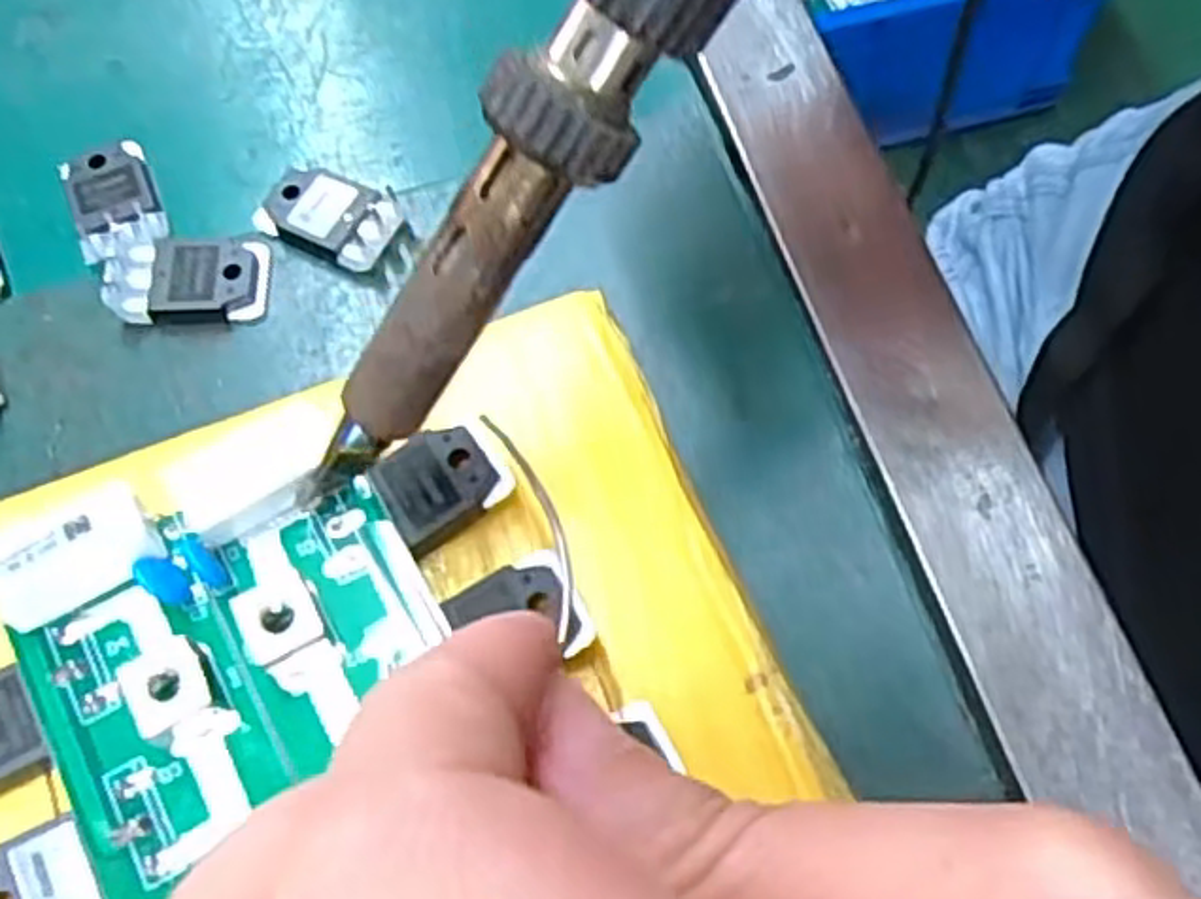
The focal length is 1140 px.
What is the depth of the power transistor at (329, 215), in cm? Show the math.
Edge pixels: (273, 186), (393, 243)
Actual size ≈ 2.5 cm
Size in pixels = √((393 - 273)² + (243 - 186)²) = 133 px
Depth = focal length · actual size / size in pixels = 1140 · 2.5 / 133 = 21.4 cm
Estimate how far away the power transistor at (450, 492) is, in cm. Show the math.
Edge pixels: (399, 533), (504, 464)
Actual size ≈ 1.9 cm
Size in pixels = √((504 - 399)² + (533 - 464)²) = 126 px
Depth = focal length · actual size / size in pixels = 1140 · 1.9 / 126 = 17.2 cm
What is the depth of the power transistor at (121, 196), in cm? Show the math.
Edge pixels: (83, 155), (118, 255)
Actual size ≈ 2.0 cm
Size in pixels = √((118 - 83)² + (255 - 155)²) = 106 px
Depth = focal length · actual size / size in pixels = 1140 · 2.0 / 106 = 21.5 cm
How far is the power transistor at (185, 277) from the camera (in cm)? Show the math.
Edge pixels: (100, 283), (270, 280)
Actual size ≈ 3.1 cm
Size in pixels = √((270 - 100)² + (283 - 280)²) = 170 px
Depth = focal length · actual size / size in pixels = 1140 · 3.1 / 170 = 20.8 cm
